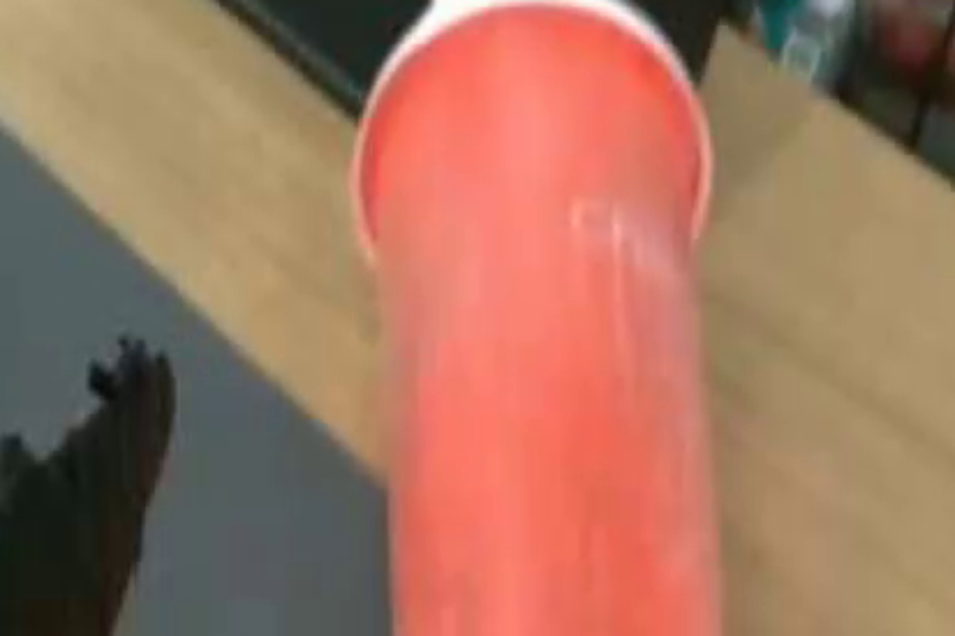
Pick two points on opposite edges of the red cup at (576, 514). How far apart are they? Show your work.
Actual span ≈ 6.7 cm
Edges: (389, 524), (714, 507)
Span in pixels = √((714 - 389)² + (524 - 507)²) = 325 px
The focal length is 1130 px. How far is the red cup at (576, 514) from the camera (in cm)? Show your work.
Distance from the camera = focal length × actual span / span in pixels = 1130 × 6.7 / 325 = 23.3 cm
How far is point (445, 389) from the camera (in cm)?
23.3
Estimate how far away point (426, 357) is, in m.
0.238
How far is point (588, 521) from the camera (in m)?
0.219
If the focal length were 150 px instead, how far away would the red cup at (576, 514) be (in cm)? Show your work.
Distance from the camera = focal length × actual span / span in pixels = 150 × 6.7 / 325 = 3.1 cm
